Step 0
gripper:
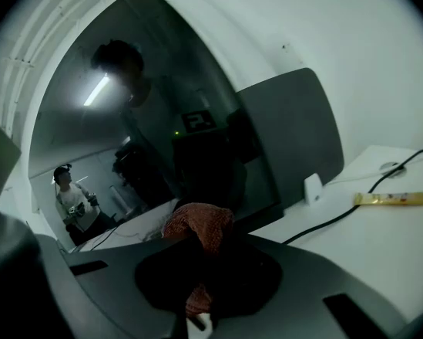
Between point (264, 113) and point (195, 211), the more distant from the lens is point (264, 113).
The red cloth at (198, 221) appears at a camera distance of 8.8 cm.
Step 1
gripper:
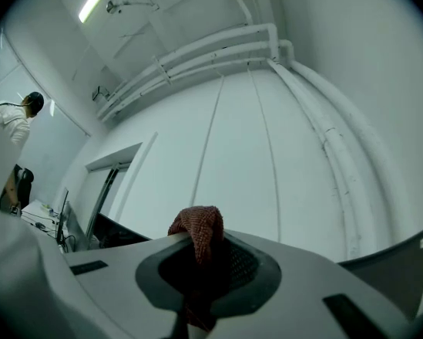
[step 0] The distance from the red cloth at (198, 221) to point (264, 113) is 18.2 cm.
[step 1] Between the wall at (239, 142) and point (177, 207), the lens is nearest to point (177, 207).
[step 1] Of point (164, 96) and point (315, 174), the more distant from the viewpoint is point (164, 96).
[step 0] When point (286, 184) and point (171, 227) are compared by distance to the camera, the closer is point (171, 227).
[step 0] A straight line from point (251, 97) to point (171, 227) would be 20.8 cm long.
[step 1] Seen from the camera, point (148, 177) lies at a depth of 61.9 cm.
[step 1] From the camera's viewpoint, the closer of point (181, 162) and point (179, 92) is point (181, 162).
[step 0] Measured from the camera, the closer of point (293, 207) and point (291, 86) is point (291, 86).
